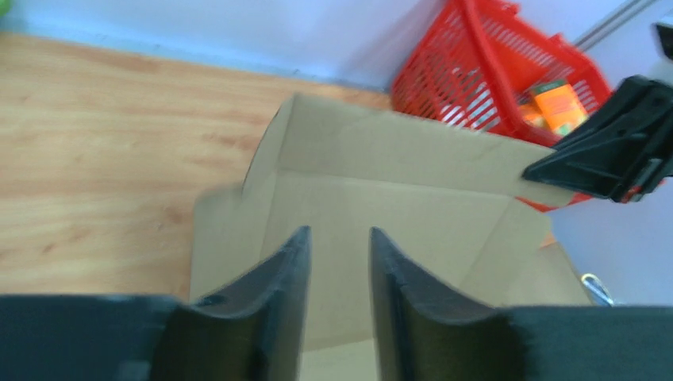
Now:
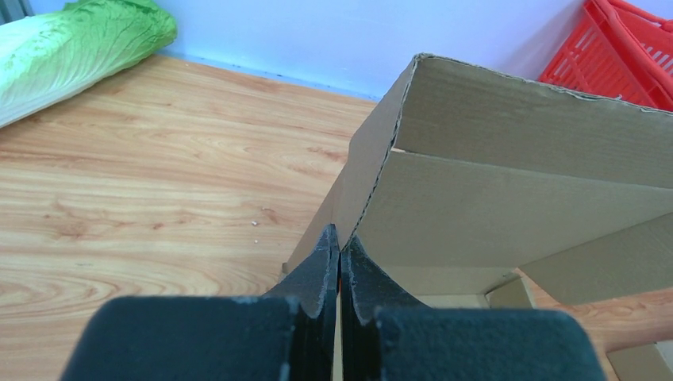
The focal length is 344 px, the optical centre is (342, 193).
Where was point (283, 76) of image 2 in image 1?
[162, 47]
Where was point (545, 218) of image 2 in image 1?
[408, 219]
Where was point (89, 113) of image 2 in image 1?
out of view
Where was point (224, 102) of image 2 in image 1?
[96, 90]
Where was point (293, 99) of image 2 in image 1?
[178, 78]
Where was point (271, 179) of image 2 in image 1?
[167, 175]
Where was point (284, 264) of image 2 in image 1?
[195, 262]
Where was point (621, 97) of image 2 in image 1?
[475, 82]
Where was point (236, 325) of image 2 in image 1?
on the gripper
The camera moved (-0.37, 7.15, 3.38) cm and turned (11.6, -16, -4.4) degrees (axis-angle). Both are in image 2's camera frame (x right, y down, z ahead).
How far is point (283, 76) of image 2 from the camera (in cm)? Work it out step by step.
In image 1: (162, 47)
Lens distortion: small
Without the rotation = (162, 47) rotated by (-11.6, 16, 4.4) degrees = (285, 125)
Parallax in y = 125 - 76 = 49 px
Pixels from centre = 125 - 193 = -68 px
Depth = (focal length * move down - pixels from centre * move ahead) / parallax = (344 * 7.15 - (-68) * 3.38) / 49 = (2459.6 - (-229.84)) / 49 = 2689.44 / 49 = 54.9 cm
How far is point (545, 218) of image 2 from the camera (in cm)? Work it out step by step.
In image 1: (408, 219)
Lens distortion: small
Without the rotation = (408, 219) rotated by (-11.6, 16, 4.4) degrees = (516, 308)
Parallax in y = 308 - 218 = 90 px
Pixels from centre = 308 - 193 = 115 px
Depth = (focal length * move down - pixels from centre * move ahead) / parallax = (344 * 7.15 - 115 * 3.38) / 90 = (2459.6 - 388.7) / 90 = 2070.9 / 90 = 23.0 cm
